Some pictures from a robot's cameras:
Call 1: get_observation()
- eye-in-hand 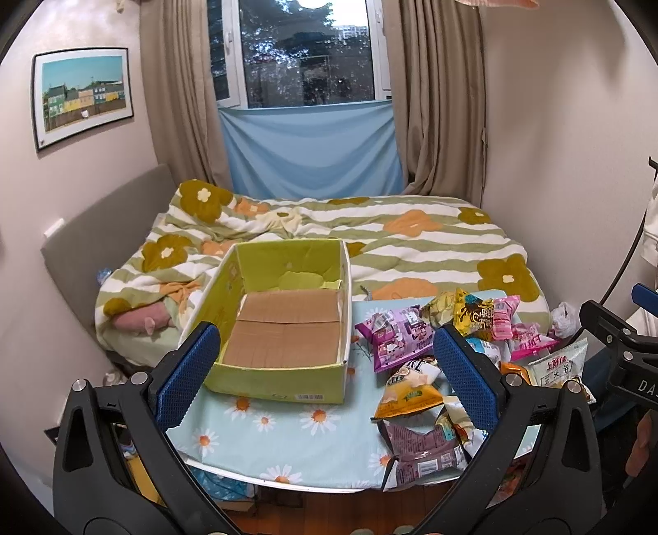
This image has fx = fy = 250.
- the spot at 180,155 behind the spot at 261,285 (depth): 78.5 cm
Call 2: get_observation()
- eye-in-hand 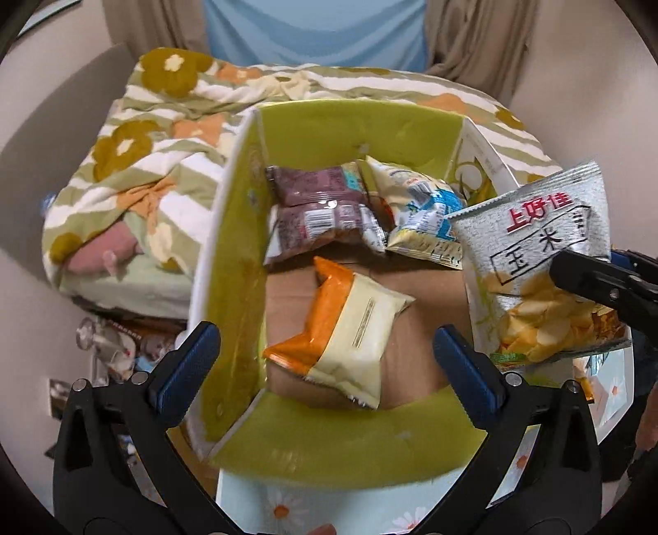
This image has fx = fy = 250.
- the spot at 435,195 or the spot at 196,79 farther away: The spot at 196,79
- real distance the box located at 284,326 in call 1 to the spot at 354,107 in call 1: 137.1 cm
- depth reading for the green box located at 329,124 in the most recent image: 23.5 cm
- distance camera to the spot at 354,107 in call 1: 134.6 cm
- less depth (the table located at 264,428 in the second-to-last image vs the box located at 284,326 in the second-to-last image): The table
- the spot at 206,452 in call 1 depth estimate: 26.4 cm
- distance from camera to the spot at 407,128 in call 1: 135.8 cm
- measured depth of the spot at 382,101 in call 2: 22.2 cm
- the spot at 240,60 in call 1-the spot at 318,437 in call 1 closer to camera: The spot at 318,437 in call 1
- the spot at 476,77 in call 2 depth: 90.7 cm
